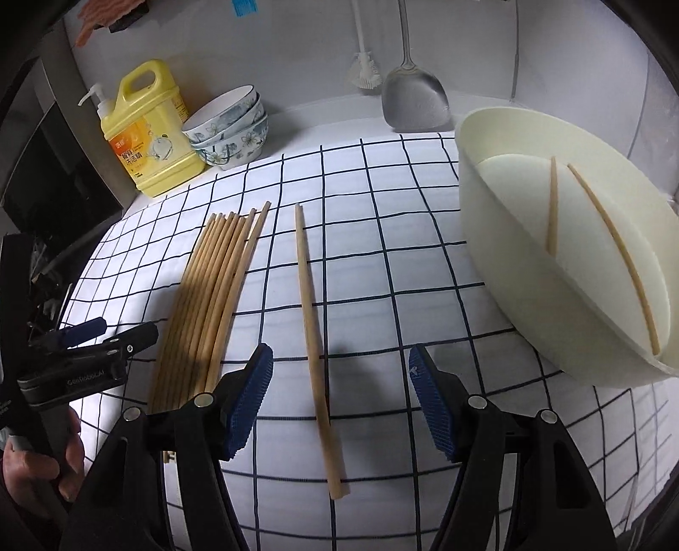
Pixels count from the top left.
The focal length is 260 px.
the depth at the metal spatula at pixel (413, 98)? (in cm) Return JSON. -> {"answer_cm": 26.2}
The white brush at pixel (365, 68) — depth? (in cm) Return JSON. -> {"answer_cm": 27.8}
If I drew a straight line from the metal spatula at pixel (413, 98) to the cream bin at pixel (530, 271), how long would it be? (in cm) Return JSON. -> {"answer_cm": 28.9}
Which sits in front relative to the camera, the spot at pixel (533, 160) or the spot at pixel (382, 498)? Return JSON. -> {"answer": "spot at pixel (382, 498)"}
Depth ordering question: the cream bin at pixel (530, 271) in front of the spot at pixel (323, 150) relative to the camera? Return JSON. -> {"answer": true}
